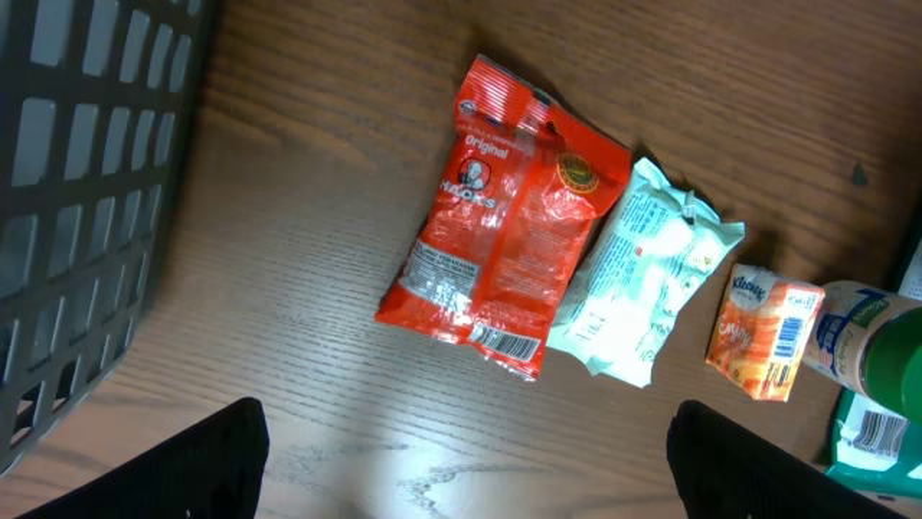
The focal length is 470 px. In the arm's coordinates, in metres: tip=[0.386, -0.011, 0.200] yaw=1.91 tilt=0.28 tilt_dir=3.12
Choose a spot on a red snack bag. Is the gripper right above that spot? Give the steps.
Red snack bag: pixel (536, 173)
Spot straight below the gripper: (430, 259)
Gap right in the picture: about 0.059 m
Gap up in the picture: about 0.049 m
Picture right, in the arm's axes = (cos(yaw), sin(yaw)) = (cos(1.91), sin(1.91)) = (-0.333, 0.943)
Picture up, in the arm's axes = (-sin(yaw), cos(yaw)) = (-0.943, -0.333)
Move = gap right * picture right + gap up * picture up = 0.059 * (-0.333, 0.943) + 0.049 * (-0.943, -0.333) = (-0.066, 0.039) m
Target = tip + move = (0.386, -0.011) + (-0.066, 0.039) = (0.320, 0.028) m
Distance to move = sqrt((-0.066)^2 + 0.039^2) = 0.077 m
Lined up (within 0.02 m)? 0.077 >= 0.02, so no
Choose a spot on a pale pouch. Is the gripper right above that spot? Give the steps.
Pale pouch: pixel (664, 245)
Spot straight below the gripper: (430, 259)
Gap right in the picture: about 0.142 m
Gap up in the picture: about 0.007 m
Picture right, in the arm's axes = (cos(yaw), sin(yaw)) = (cos(1.91), sin(1.91)) = (-0.333, 0.943)
Picture up, in the arm's axes = (-sin(yaw), cos(yaw)) = (-0.943, -0.333)
Move = gap right * picture right + gap up * picture up = 0.142 * (-0.333, 0.943) + 0.007 * (-0.943, -0.333) = (-0.054, 0.132) m
Target = tip + move = (0.386, -0.011) + (-0.054, 0.132) = (0.332, 0.121) m
Distance to move = sqrt((-0.054)^2 + 0.132^2) = 0.143 m
Lined up (within 0.02 m)? 0.143 >= 0.02, so no
